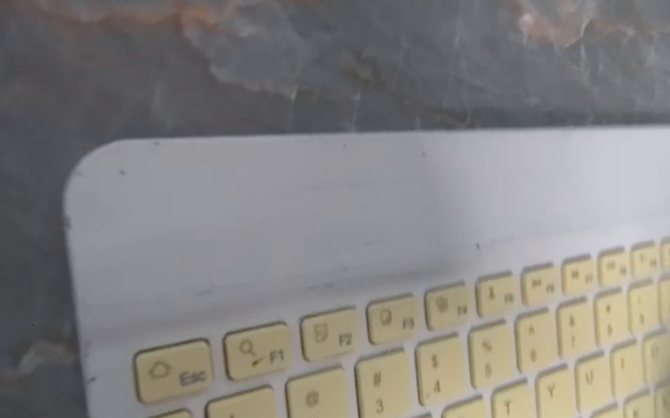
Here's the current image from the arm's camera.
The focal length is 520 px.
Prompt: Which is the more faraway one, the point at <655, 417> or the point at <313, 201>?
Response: The point at <655, 417>.

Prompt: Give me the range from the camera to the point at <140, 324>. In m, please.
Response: 0.099 m.

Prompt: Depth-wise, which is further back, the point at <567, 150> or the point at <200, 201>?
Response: The point at <567, 150>.

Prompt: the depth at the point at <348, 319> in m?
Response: 0.118 m.

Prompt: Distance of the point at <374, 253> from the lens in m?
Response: 0.123 m.

